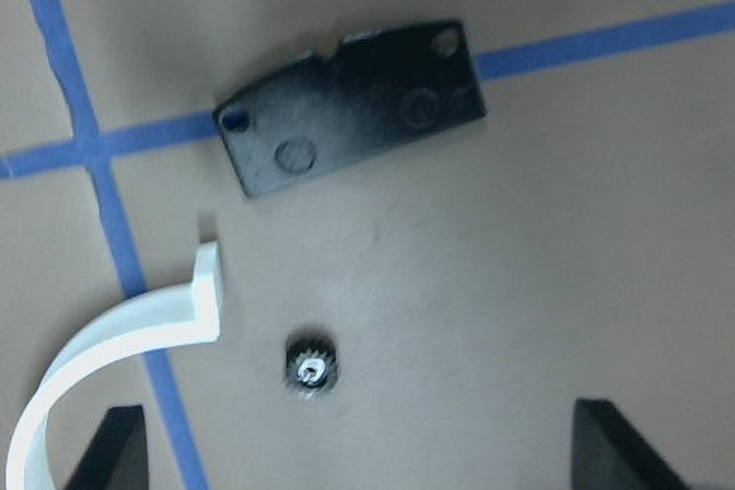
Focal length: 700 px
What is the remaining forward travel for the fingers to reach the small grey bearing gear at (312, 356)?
0.110 m in the pointing direction.
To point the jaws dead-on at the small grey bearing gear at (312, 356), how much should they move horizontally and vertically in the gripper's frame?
Move the gripper 0.009 m left and 0.029 m down.
